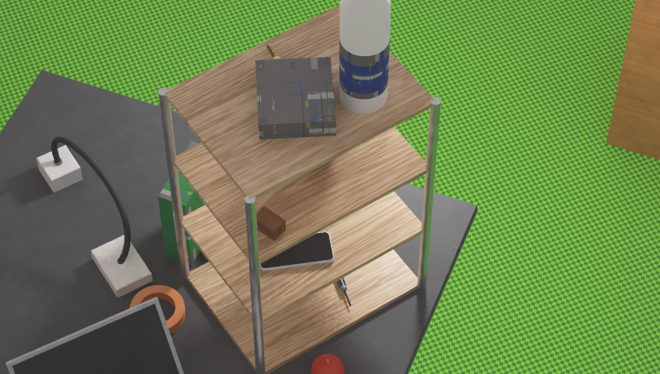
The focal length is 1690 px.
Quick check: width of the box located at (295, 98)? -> approx. 0.13 metres
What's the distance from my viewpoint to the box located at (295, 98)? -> approx. 3.02 metres
